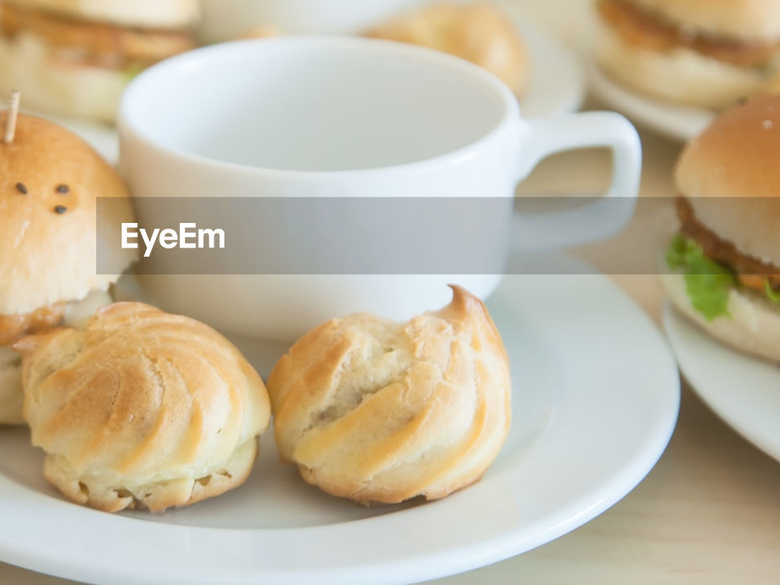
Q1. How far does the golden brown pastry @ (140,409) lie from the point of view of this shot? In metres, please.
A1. 0.320

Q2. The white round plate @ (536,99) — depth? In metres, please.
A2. 0.510

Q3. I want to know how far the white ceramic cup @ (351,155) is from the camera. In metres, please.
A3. 0.423

